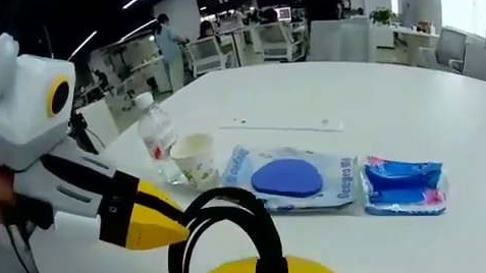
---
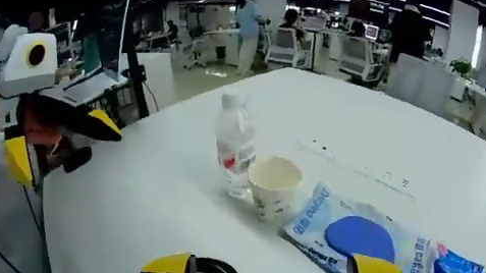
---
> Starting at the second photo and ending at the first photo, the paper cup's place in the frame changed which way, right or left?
Left
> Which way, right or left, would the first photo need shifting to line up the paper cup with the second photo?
Right
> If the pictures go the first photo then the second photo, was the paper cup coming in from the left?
Yes
